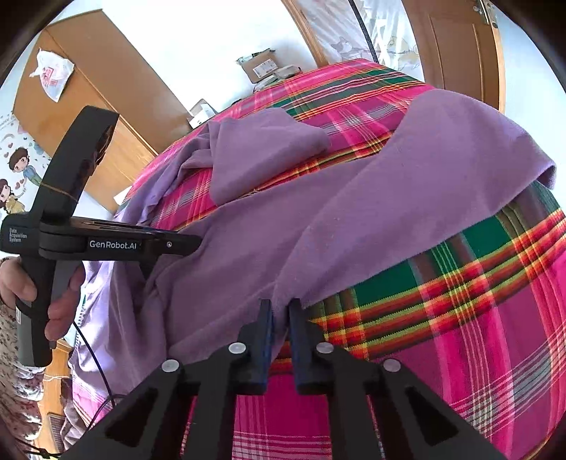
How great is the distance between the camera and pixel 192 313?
6.21 inches

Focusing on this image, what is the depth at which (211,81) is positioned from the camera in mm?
1086

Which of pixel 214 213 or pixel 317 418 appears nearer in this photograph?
pixel 317 418

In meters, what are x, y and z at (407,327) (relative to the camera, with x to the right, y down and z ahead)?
(0.066, 0.042, 0.094)

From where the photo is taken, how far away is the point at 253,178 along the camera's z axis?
0.204 m

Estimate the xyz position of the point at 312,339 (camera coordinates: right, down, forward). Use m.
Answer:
(0.014, 0.040, 0.088)

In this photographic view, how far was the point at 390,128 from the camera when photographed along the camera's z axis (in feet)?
0.570

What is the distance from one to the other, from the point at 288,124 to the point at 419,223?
20.4 centimetres

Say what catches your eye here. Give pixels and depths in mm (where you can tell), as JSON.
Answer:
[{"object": "bedspread", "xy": [460, 318], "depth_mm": 80}, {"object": "wooden door", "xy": [460, 42]}, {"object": "garment", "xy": [318, 219], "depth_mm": 130}, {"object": "wooden wardrobe", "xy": [131, 97], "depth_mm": 779}]

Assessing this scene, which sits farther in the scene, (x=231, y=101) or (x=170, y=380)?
(x=231, y=101)

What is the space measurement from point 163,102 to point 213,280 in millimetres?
1495

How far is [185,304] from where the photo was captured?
0.165m

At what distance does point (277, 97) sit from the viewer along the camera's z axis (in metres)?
0.369

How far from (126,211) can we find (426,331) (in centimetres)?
39.1

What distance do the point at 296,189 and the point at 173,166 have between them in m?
0.233

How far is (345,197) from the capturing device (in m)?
0.129

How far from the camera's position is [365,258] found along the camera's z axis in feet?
0.389

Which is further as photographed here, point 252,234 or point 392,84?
point 392,84
